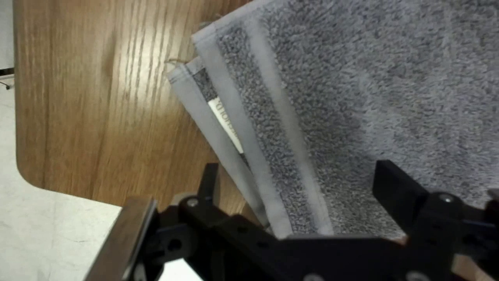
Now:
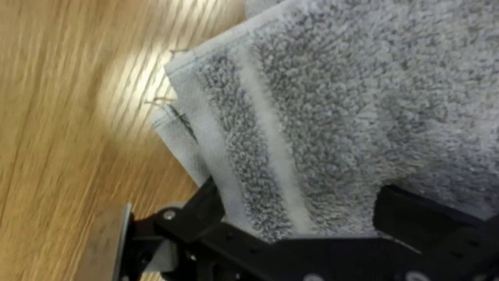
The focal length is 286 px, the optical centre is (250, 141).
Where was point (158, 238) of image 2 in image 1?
on the gripper
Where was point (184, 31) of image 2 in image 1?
out of view
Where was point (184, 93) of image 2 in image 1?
moved
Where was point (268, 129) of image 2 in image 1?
moved
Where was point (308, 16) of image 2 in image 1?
out of view
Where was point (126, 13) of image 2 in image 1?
out of view
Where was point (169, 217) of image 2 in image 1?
on the gripper
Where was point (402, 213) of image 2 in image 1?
on the gripper
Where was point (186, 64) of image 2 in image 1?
moved
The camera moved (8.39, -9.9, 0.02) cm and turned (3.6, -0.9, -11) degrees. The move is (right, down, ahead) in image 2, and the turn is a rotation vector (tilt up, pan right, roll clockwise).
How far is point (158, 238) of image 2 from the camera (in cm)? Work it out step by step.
Match in image 1: it moves with the camera, so can't triangulate
Estimated depth ≈ 9.3 cm
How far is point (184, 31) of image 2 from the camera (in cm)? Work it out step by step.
Match in image 1: out of view, so can't triangulate
Estimated depth ≈ 13.2 cm
